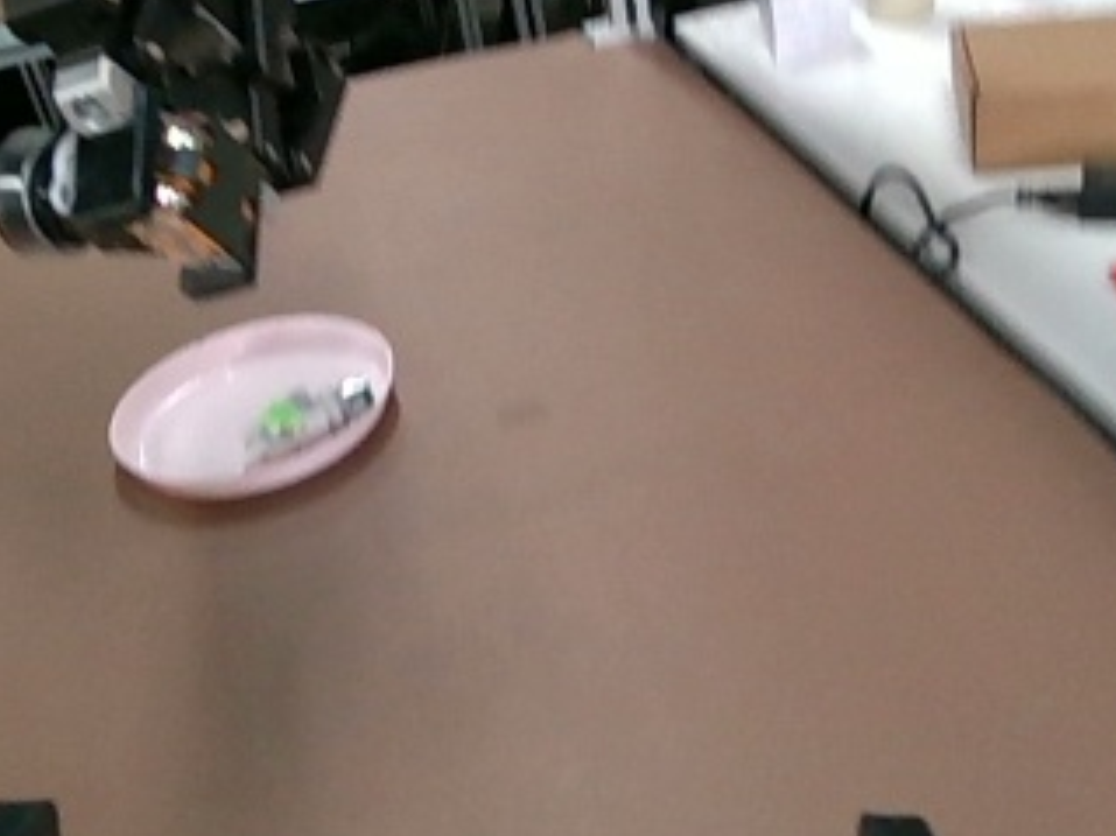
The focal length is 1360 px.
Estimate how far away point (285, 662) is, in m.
0.679
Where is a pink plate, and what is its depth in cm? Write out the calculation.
Location: (253, 407)
Opposite edges: (114, 451), (392, 368)
Apparent size = sqrt((392 - 114)**2 + (451 - 368)**2) = 290 px
True size ~ 18.1 cm
Distance from the camera = focal length * true size / apparent size = 1360 * 18.1 / 290 = 84.9 cm
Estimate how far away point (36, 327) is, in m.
1.045
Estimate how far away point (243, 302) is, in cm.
102.8
